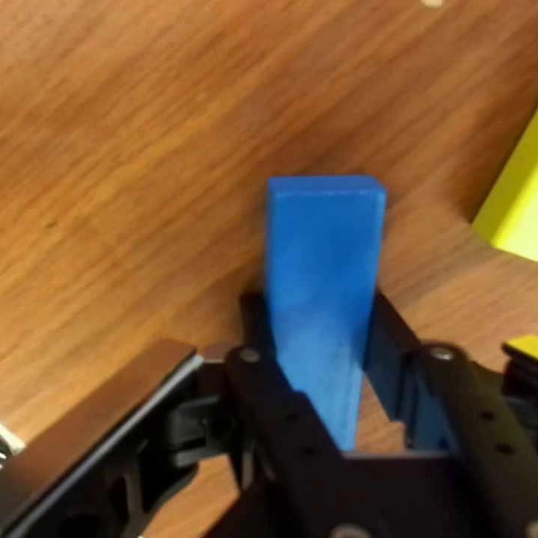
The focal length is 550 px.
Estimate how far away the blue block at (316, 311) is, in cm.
15.9
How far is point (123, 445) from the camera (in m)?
0.096
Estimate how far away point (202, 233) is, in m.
0.168
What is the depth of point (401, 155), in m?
0.158
